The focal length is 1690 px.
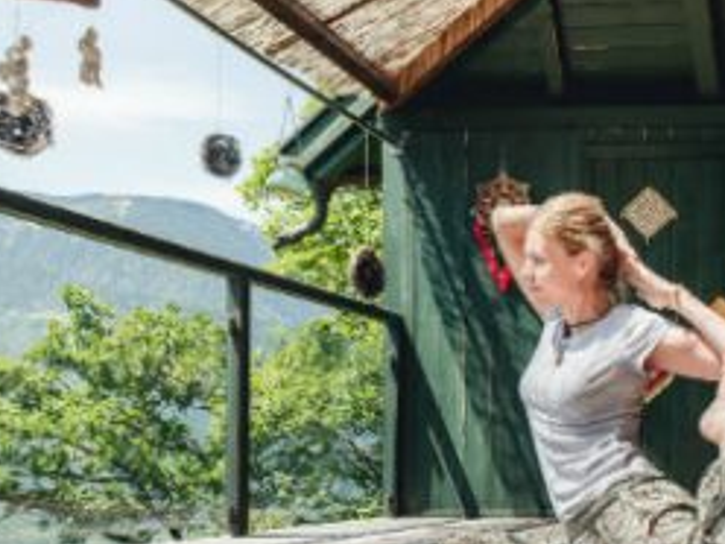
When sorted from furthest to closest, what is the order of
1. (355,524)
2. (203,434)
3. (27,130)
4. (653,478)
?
(203,434) > (355,524) > (27,130) > (653,478)

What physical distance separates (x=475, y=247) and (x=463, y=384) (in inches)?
31.3

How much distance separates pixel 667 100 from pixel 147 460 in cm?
1050

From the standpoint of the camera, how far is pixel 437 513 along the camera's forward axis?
974 cm

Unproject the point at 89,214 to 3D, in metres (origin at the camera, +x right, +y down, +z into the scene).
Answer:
(-0.84, -0.18, 5.16)

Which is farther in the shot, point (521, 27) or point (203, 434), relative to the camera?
point (203, 434)

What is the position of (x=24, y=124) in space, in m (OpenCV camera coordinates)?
(-1.02, -0.45, 5.05)

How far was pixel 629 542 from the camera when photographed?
3.69 m

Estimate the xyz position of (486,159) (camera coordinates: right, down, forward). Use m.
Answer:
(0.71, -0.64, 9.79)

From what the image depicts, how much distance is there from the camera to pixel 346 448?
58.9 feet

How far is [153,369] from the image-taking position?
66.5 feet

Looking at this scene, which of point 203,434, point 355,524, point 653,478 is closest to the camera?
point 653,478

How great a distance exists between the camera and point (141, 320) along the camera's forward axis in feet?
66.0

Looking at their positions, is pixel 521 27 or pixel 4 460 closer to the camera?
pixel 521 27

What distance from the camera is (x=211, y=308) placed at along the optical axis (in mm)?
7577

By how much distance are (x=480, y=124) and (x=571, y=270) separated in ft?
19.9

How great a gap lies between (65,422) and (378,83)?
10.4 meters

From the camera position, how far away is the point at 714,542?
3.55 meters

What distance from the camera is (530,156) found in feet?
32.1

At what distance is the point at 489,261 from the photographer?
32.0ft

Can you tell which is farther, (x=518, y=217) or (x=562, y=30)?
(x=562, y=30)

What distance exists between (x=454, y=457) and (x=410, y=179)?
1.63m

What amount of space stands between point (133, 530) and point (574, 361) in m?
14.1
